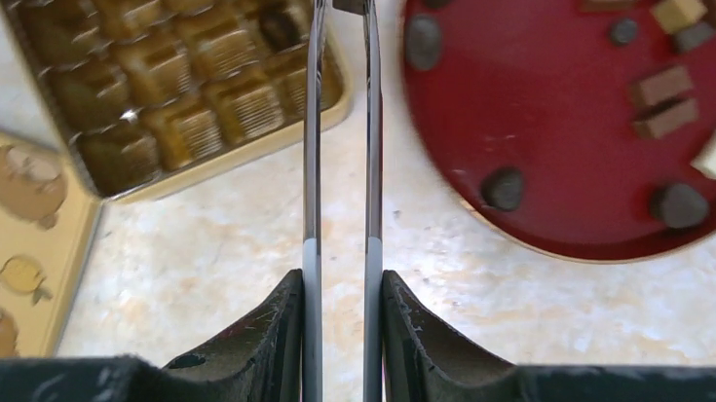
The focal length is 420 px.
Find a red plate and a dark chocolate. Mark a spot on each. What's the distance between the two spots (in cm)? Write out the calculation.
Red plate: pixel (518, 103), depth ~ 30.9 cm
Dark chocolate: pixel (679, 205), depth ~ 29.7 cm
Difference across the image ~ 13.5 cm
Depth difference = 30.9 - 29.7 = 1.2 cm
Distance = sqrt(difference across the image**2 + depth difference**2) = sqrt(13.5**2 + 1.2**2) = 13.6 cm
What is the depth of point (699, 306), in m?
0.328
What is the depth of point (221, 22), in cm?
27.9
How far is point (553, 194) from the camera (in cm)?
31.5
